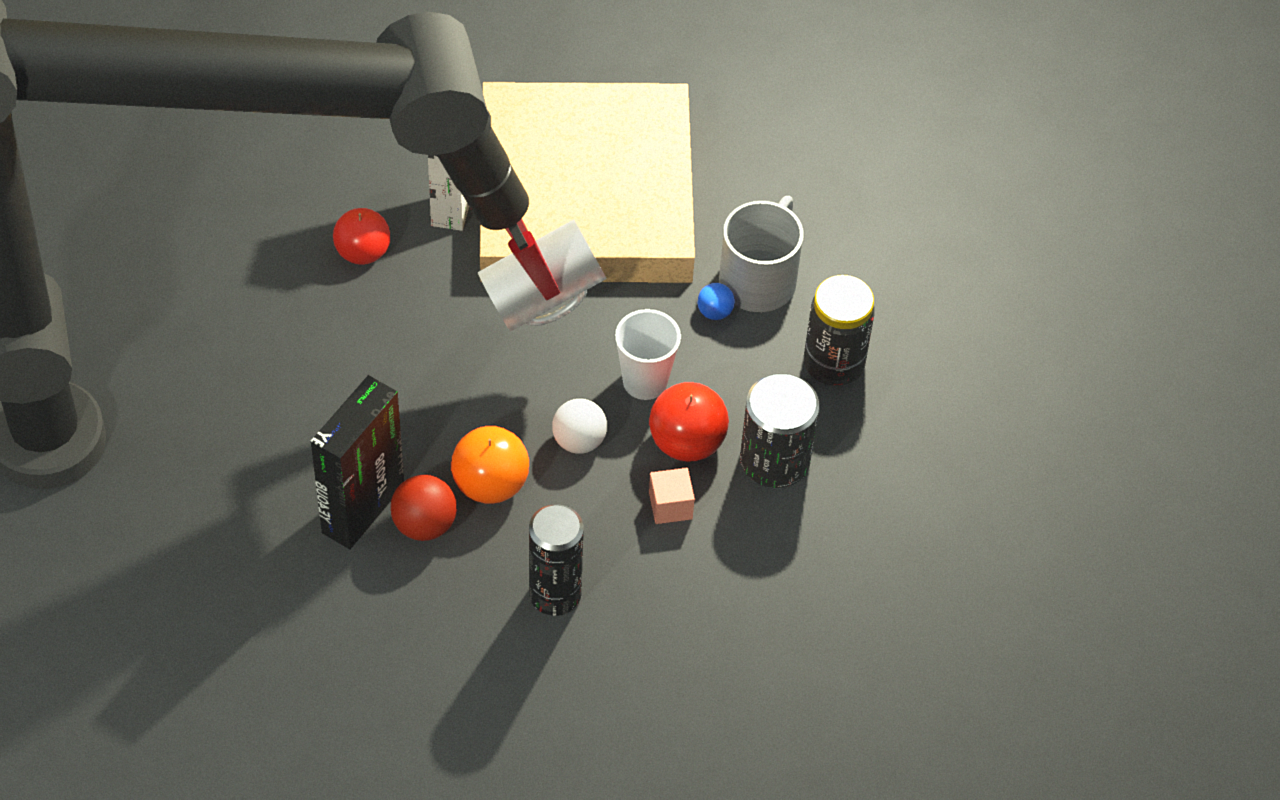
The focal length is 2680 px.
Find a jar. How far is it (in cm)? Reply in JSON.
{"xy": [839, 330], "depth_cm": 278.0}
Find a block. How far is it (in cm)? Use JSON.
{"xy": [671, 496], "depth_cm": 273.1}
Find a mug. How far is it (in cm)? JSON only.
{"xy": [761, 254], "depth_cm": 295.5}
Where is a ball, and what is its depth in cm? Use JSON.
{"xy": [715, 301], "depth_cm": 287.6}
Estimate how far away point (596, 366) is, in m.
2.867
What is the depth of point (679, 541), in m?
2.747
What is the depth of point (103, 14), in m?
3.126
